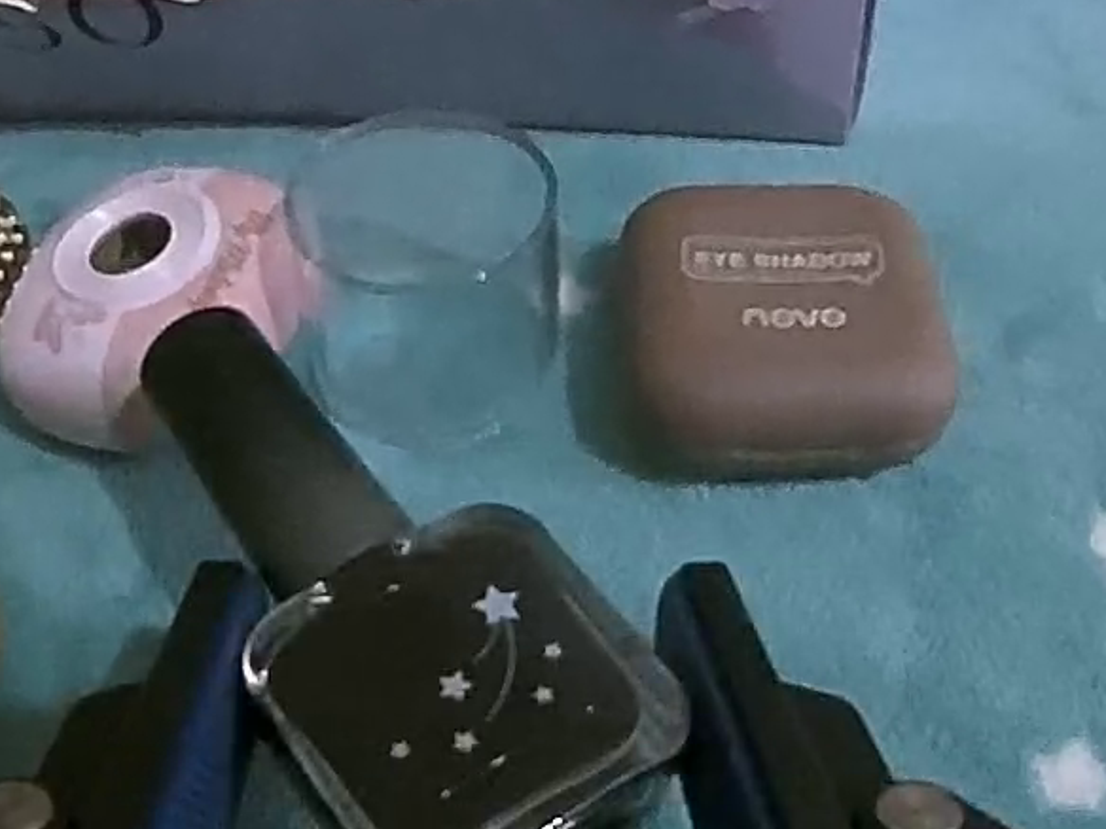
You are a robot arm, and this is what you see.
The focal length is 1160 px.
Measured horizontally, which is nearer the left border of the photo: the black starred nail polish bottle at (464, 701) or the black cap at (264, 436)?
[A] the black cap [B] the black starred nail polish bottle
A
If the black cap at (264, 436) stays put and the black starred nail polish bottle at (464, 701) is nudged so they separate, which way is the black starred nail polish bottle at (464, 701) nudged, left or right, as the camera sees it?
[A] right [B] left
A
